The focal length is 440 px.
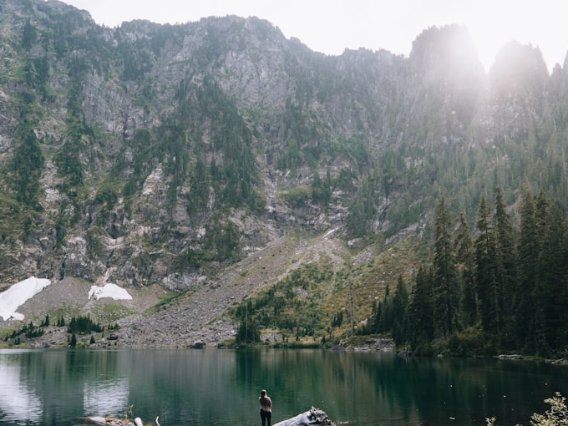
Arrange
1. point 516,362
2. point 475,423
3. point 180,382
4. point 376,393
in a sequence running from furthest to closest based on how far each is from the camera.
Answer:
point 516,362
point 180,382
point 376,393
point 475,423

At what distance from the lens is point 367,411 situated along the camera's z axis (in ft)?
115

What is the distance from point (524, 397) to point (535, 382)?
10.2m

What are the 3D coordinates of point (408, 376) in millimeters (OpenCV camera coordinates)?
(16673, 22009, 58634)

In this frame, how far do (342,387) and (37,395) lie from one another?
3428cm

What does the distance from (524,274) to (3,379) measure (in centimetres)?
8728

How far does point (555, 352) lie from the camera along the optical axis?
71166 millimetres

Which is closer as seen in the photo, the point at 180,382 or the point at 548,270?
the point at 180,382

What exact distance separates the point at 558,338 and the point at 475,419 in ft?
176

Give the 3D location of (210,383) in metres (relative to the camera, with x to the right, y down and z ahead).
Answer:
(-10.16, 23.44, 58.76)

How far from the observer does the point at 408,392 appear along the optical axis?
145 feet

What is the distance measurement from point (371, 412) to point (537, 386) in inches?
795

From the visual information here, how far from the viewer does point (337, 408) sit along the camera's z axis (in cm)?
3715

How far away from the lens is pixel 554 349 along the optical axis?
237 ft

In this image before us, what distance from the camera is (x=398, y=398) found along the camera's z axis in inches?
1613

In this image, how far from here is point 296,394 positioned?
46.1 metres

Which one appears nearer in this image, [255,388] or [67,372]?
[255,388]

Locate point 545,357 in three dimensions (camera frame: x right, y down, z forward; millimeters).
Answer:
(42855, 23882, 72951)

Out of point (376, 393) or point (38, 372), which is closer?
point (376, 393)

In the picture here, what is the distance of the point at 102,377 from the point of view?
215 feet

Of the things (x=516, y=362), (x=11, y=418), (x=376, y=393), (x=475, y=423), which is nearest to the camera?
(x=475, y=423)

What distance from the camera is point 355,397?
42976 mm

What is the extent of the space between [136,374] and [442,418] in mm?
54355
